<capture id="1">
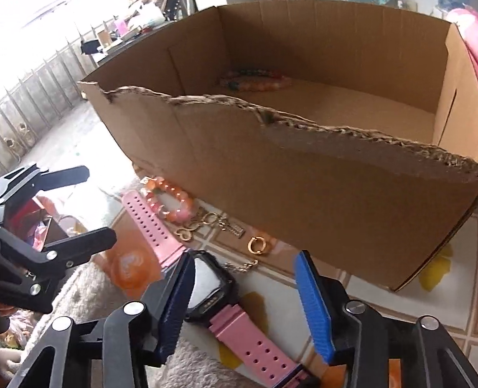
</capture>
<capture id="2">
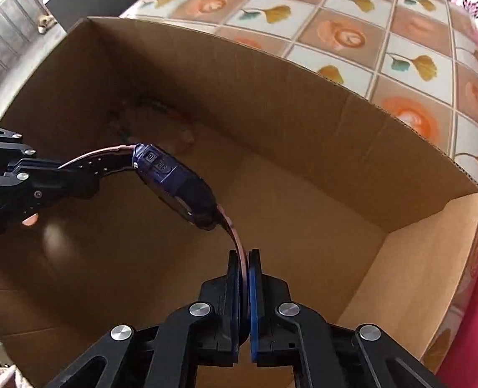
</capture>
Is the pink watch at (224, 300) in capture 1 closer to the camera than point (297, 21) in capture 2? Yep.
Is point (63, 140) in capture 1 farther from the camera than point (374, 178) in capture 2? Yep.
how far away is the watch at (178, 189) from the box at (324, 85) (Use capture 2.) 3.0 in.
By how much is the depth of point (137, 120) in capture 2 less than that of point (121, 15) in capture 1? 51.4 in.
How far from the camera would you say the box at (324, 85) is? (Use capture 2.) 3.9 in.
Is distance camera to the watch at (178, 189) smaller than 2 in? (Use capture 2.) Nope.
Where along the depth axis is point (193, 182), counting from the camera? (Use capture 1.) 7.3 in.
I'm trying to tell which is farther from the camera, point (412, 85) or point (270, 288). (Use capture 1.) Point (412, 85).
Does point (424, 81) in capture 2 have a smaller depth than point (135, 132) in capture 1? Nope.
